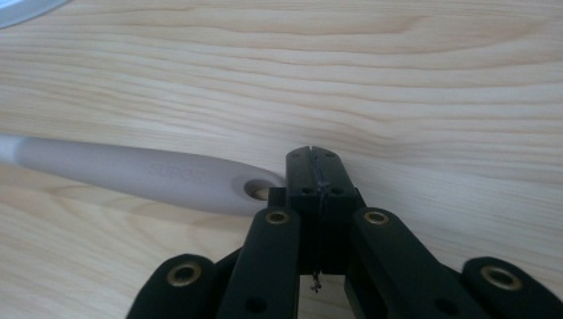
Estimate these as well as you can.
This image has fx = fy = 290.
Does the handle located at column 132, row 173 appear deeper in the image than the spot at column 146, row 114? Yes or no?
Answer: no
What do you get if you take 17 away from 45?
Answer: Taking 17 away from 45 leaves 28.
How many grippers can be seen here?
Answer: There is one gripper.
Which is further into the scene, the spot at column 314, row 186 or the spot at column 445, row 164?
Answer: the spot at column 445, row 164
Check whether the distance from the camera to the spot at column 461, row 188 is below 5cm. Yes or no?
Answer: no
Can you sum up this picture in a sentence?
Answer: A black gripper with closed jaws is next to the end of a greyish handle with a hole in it, on a pale wood-grain surface.
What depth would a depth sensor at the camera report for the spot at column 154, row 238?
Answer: 11.7cm
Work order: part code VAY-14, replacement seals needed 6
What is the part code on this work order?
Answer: The part code is VAY-14.
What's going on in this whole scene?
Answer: A pale surface with a wood-grain pattern fills the view, and a smooth greyish handle comes in from the left. A black gripper reaches up from the bottom, with its closed jaws beside the handle's end. Part of a pale, curved rim shows in the top left corner.
